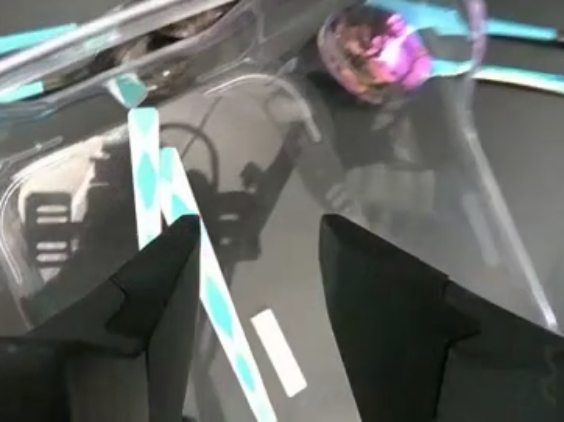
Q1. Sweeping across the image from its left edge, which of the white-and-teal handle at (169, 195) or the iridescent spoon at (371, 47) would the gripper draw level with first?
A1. the white-and-teal handle

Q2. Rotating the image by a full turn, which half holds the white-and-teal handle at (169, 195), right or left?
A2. left

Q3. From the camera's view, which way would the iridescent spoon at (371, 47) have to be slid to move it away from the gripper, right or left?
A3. right

